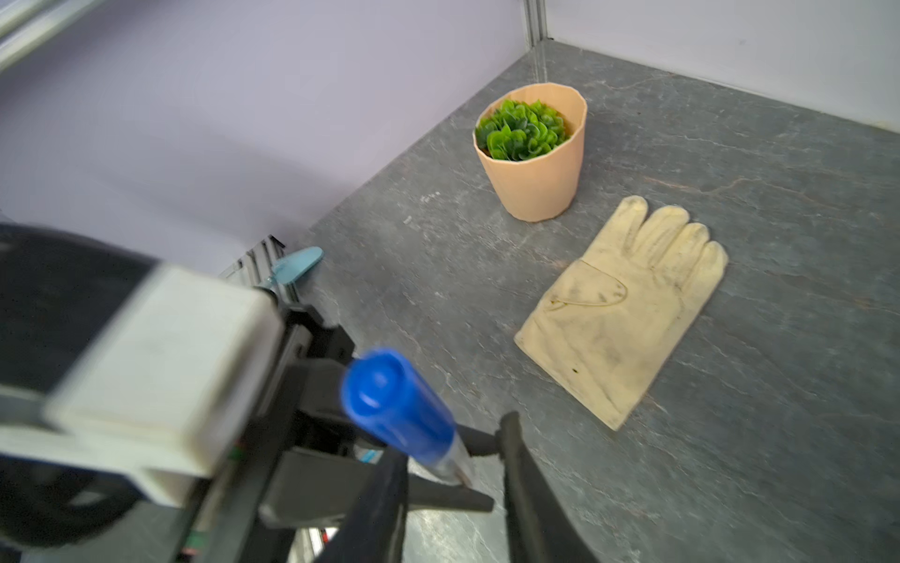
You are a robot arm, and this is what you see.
1. As the camera sees it, how much left or right, up or down, and forward or back does the plant pot seen at (536, 184) need to travel to get to the glove seen at (611, 319)? I need it in inches. Use signs: + is left and up and forward. Format: JSON
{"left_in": -3.0, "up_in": -5.8, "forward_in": -1.0}
2. Which way along the image's horizontal axis does the glove need to go to meet the blue cap seen at (408, 427)? Reply with left or right. Format: JSON
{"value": "left"}
3. Vertically in the frame, which direction is the blue cap seen at (408, 427) from the plant pot seen at (536, 184): down or up? Format: JSON
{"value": "down"}
4. In this wrist-camera image, is the blue cap seen at (408, 427) farther from the camera than the plant pot seen at (536, 184) or closer to it? Format: JSON
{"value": "closer"}
